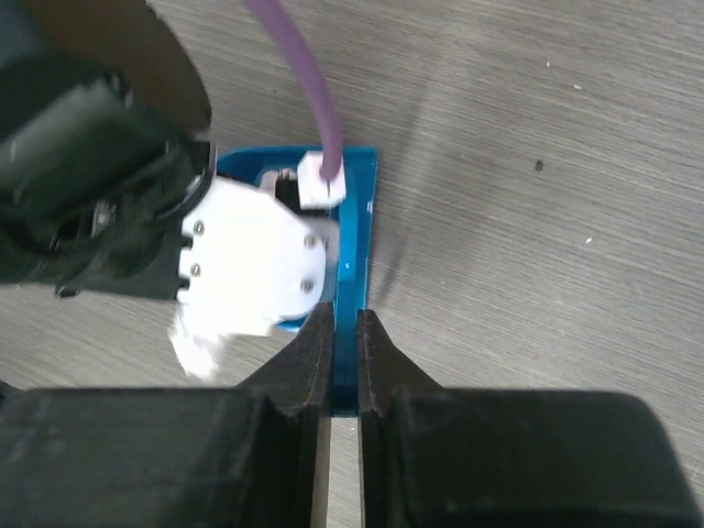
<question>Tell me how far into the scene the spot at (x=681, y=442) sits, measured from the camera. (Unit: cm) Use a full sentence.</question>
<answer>The range from the camera to the spot at (x=681, y=442) is 26.3 centimetres.</answer>
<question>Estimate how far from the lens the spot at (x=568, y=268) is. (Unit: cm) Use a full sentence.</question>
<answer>The spot at (x=568, y=268) appears at a camera distance of 26.4 centimetres.</answer>
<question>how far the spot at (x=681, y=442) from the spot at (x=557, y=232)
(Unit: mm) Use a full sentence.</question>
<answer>The real-world distance between the spot at (x=681, y=442) and the spot at (x=557, y=232) is approximately 151 millimetres.</answer>
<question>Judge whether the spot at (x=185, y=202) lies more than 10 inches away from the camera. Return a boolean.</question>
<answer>false</answer>
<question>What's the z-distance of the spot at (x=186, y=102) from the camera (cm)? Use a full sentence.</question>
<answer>The spot at (x=186, y=102) sits 11.5 centimetres from the camera.</answer>
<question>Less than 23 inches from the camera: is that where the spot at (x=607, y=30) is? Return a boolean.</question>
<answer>true</answer>
